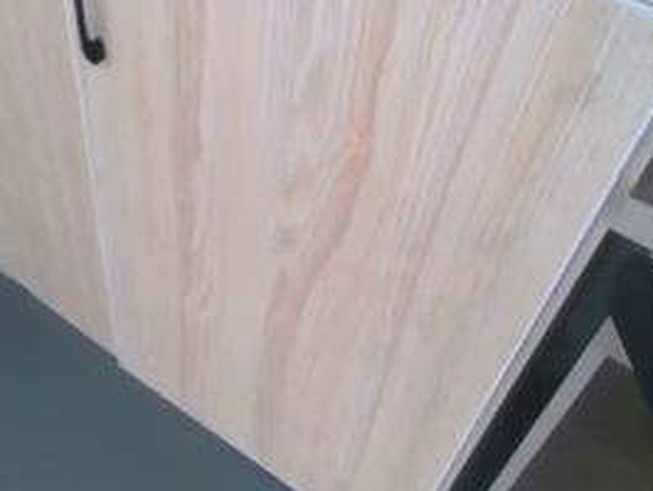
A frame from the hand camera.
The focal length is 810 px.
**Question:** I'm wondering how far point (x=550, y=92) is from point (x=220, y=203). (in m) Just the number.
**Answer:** 0.315

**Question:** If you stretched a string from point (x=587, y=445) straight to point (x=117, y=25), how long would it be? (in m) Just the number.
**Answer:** 0.761

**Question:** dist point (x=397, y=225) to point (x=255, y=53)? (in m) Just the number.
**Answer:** 0.162

